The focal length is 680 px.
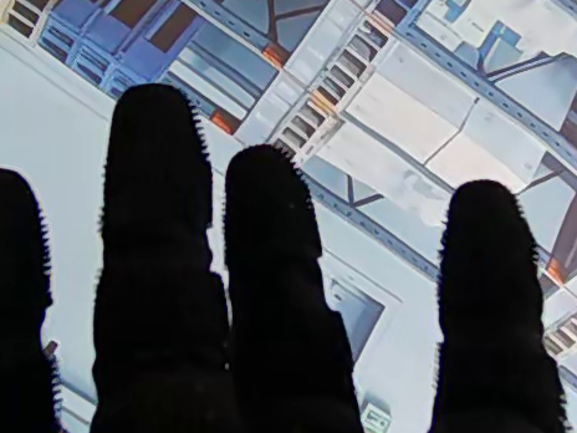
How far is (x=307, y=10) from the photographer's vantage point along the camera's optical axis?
0.542 meters

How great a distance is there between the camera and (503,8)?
2.036 feet

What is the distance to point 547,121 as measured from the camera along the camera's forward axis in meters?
0.614

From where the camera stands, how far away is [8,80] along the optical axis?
1.491 feet

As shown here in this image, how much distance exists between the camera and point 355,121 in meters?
0.538

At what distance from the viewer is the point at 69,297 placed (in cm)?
45.0

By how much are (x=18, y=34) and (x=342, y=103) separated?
0.806 ft

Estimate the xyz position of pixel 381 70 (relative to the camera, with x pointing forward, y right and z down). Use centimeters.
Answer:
(55.8, 7.8, -12.3)

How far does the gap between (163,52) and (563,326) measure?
40.1cm

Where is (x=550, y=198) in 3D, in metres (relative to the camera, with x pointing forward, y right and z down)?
(0.600, 0.232, -0.017)

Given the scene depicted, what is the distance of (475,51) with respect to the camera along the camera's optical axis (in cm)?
59.9

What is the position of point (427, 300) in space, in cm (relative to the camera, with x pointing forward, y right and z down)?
(53.1, 10.7, 6.3)

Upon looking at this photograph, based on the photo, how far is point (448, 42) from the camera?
23.18 inches

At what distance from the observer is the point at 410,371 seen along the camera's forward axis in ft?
1.692
